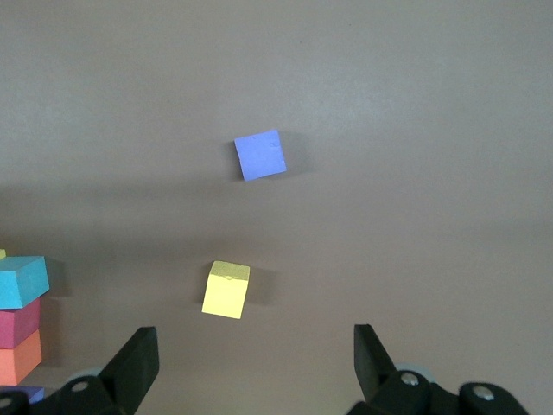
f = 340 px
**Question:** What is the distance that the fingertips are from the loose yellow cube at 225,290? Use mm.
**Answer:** It measures 339 millimetres.

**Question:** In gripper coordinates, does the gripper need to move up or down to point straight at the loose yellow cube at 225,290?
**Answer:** Shift down.

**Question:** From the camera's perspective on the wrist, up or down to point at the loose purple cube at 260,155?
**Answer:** That's a move up.

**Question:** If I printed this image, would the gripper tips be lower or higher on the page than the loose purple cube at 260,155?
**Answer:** The gripper tips are lower in the image.

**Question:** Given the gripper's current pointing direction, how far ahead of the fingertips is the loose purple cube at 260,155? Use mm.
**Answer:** Close to 302 millimetres.

